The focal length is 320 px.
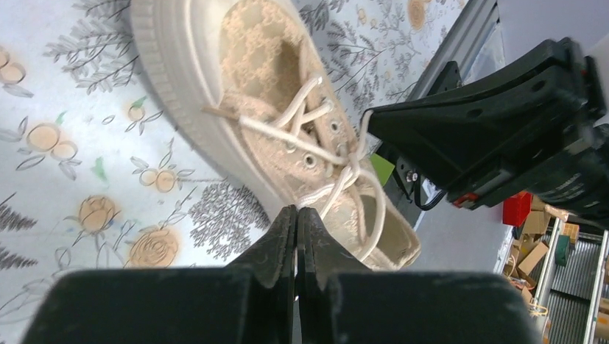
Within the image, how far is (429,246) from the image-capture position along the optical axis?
0.449 metres

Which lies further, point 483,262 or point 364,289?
point 483,262

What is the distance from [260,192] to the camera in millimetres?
202

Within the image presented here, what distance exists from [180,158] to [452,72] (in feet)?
1.246

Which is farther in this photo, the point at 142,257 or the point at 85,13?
the point at 142,257

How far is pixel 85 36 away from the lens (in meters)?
0.156

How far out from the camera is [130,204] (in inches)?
6.98

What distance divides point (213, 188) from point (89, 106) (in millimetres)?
84

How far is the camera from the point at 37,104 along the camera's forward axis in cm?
14.6

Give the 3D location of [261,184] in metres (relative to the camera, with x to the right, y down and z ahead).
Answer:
(-0.025, 0.008, 0.188)

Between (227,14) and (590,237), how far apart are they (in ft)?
14.103

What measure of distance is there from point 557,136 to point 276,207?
16.4 cm

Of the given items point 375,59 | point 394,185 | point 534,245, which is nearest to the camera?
point 375,59

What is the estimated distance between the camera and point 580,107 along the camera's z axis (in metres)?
0.153

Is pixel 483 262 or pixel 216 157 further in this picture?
pixel 483 262

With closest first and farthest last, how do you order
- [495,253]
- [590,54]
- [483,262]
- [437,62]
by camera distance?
[590,54]
[437,62]
[483,262]
[495,253]

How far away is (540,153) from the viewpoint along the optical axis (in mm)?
180

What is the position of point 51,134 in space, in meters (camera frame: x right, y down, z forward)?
(-0.121, -0.018, 0.151)

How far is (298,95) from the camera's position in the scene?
0.180m

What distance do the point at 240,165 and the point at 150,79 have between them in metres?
0.066

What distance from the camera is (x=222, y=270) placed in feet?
0.109

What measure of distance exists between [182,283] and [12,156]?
163 millimetres

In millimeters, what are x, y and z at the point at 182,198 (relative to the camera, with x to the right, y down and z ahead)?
(-76, 17, 197)
